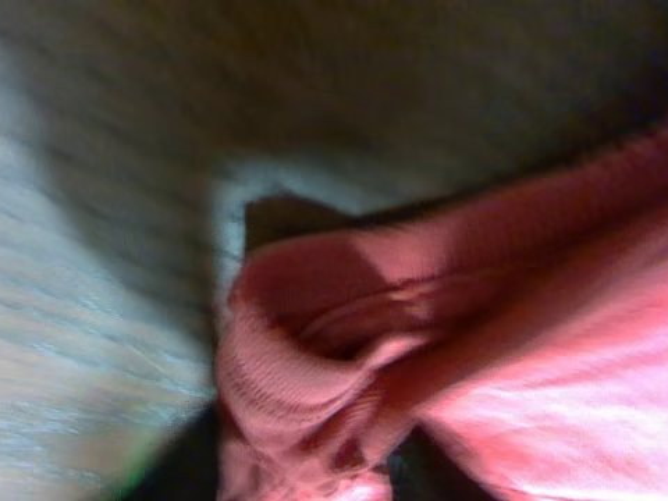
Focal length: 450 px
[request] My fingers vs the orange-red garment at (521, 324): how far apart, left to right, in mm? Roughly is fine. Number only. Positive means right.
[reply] +36
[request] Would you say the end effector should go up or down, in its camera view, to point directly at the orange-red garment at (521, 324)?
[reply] up
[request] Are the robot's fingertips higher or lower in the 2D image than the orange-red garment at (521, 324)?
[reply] lower
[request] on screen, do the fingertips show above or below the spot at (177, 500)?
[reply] above
